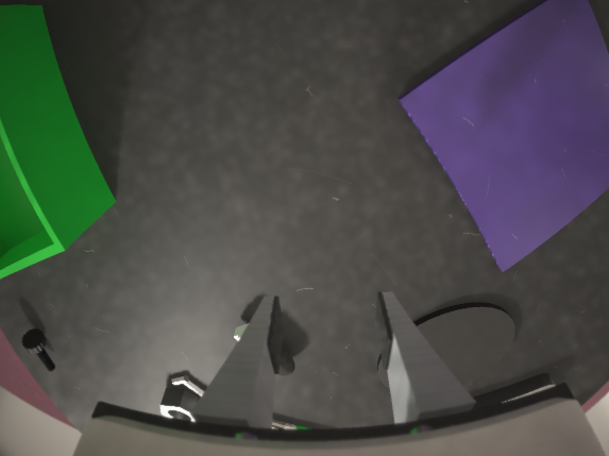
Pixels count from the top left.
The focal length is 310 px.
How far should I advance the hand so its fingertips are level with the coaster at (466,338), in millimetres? 37 mm
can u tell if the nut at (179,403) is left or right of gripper Left
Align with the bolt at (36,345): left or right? Left
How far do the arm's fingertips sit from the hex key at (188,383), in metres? 0.157 m
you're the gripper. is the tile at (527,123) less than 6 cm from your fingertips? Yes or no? No
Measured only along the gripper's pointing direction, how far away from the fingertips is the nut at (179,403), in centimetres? 2.9 cm
